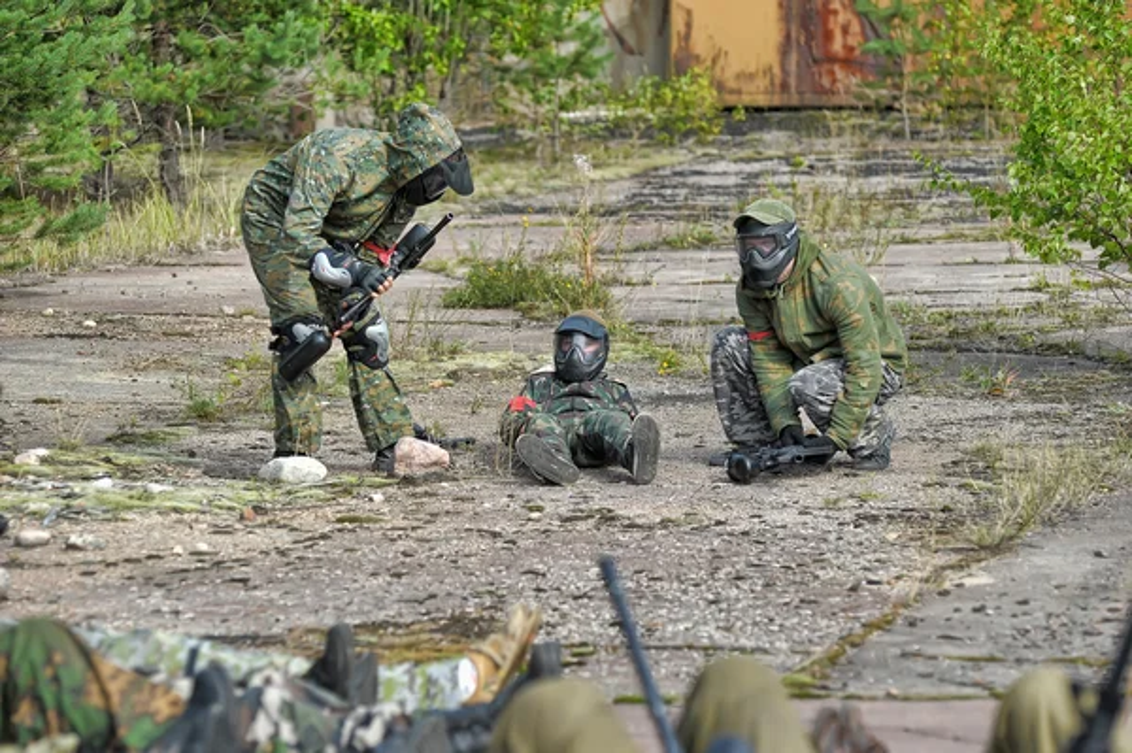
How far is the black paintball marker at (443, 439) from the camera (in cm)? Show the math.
Opposite edges: (413, 427), (475, 443)
True size across the view ≈ 29.3 cm
Apparent size = √((475 − 413)² + (443 − 427)²) = 64 px
Focal length ≈ 3710 px
Distance from the camera = focal length × true size ÷ apparent size = 3710 × 29.3 ÷ 64 = 1698.5 cm
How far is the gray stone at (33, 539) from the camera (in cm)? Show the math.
Opposite edges: (15, 538), (51, 538)
True size across the view ≈ 12.6 cm
Apparent size = 51 − 15 = 36 px
Distance from the camera = focal length × true size ÷ apparent size = 3710 × 12.6 ÷ 36 = 1298.5 cm
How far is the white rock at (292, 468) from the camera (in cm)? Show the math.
Opposite edges: (258, 471), (328, 471)
True size across the view ≈ 28.7 cm
Apparent size = 328 − 258 = 70 px
Distance from the camera = focal length × true size ÷ apparent size = 3710 × 28.7 ÷ 70 = 1521.1 cm
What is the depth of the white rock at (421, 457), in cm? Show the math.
Opposite edges: (392, 456), (450, 456)
True size across the view ≈ 24.4 cm
Apparent size = 450 − 392 = 58 px
Distance from the camera = focal length × true size ÷ apparent size = 3710 × 24.4 ÷ 58 = 1560.8 cm
